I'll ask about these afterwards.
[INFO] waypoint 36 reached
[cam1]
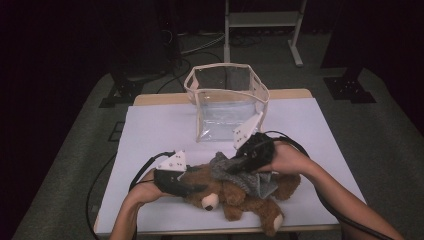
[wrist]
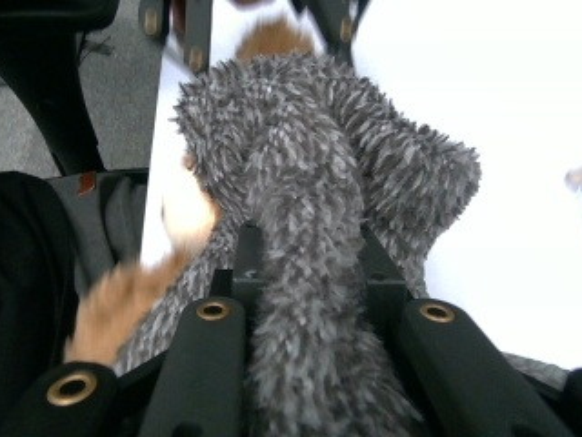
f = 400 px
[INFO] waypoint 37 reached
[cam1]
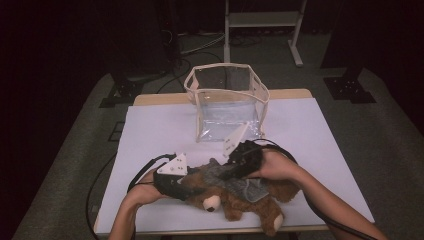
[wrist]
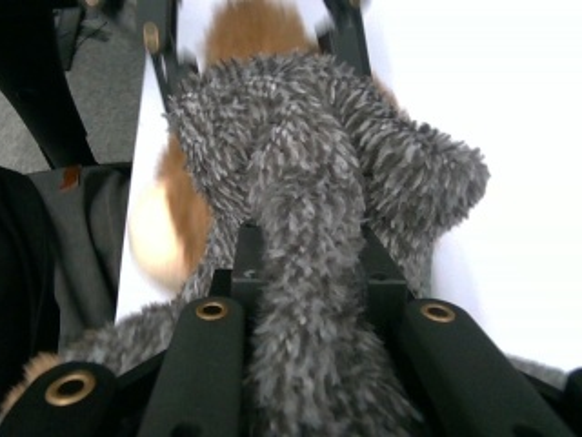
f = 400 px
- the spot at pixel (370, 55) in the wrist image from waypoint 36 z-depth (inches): 13.1
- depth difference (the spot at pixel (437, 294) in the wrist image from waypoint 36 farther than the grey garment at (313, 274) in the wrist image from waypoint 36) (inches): 7.1
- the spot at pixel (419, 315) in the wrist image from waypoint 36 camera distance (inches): 2.9
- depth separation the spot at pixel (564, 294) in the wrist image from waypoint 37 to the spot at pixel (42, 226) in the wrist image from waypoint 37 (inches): 4.0
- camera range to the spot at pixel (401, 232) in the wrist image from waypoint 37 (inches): 4.1
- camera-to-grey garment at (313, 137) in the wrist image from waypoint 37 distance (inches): 3.9
